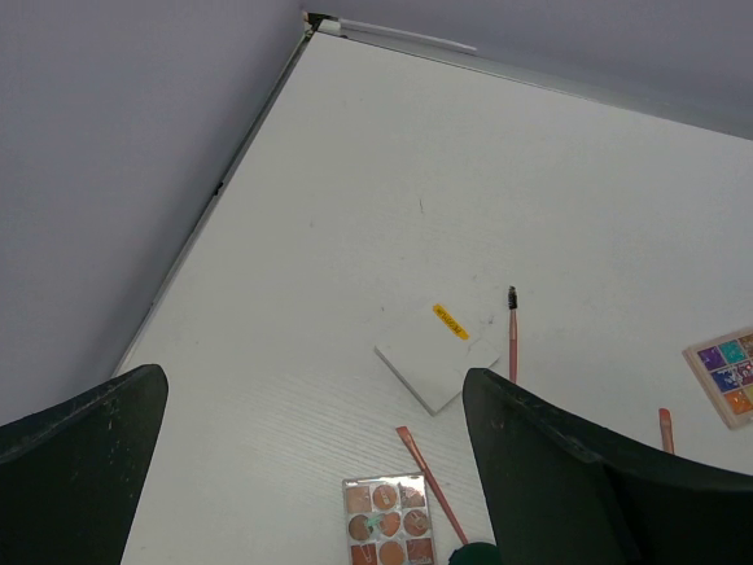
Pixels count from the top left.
To place a caption next to the orange palette at (388, 524) inside the gap between the orange palette at (388, 524) and the gripper, should it sit to the left or right of the orange palette at (388, 524)?
left
If pixel rows were numbered from the bottom of the photo upward, which of the orange palette at (388, 524) or the white card at (438, 354) would sit on a lower-numbered row?
the orange palette
Suppose the picture is rotated 360 degrees. Which side of the gripper would the orange palette at (388, 524) then be on, right or left?
right
With image rows numbered from the top starting at zero, is the row number of the white card at (438, 354) smaller than that of the orange palette at (388, 524)?
yes
